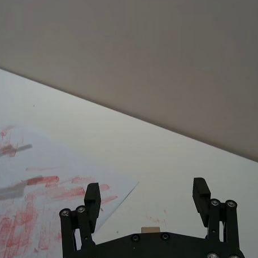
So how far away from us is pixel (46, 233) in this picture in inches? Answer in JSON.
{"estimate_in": 9.8}
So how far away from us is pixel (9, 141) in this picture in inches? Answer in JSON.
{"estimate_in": 15.2}
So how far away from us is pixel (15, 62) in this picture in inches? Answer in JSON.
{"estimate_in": 24.9}
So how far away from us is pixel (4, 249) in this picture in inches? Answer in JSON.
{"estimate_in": 9.2}
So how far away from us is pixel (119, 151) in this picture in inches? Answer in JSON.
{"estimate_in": 14.4}
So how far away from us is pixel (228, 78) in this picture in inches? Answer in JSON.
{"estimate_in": 13.6}
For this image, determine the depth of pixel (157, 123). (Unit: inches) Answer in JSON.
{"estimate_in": 17.6}
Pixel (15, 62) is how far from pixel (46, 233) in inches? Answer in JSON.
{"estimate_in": 21.1}
